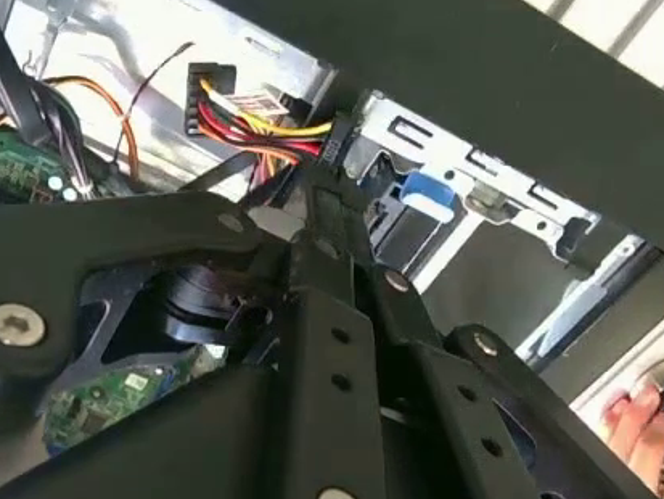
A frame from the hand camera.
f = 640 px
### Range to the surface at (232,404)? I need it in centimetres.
Estimated at 7.9 centimetres.

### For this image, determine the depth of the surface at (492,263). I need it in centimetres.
Estimated at 29.7 centimetres.

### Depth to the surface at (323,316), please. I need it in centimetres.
Roughly 9.4 centimetres.

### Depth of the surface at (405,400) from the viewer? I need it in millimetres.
Its depth is about 102 millimetres.

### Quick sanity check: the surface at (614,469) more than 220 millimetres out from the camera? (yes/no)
No.

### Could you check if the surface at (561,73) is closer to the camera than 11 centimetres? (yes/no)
No.

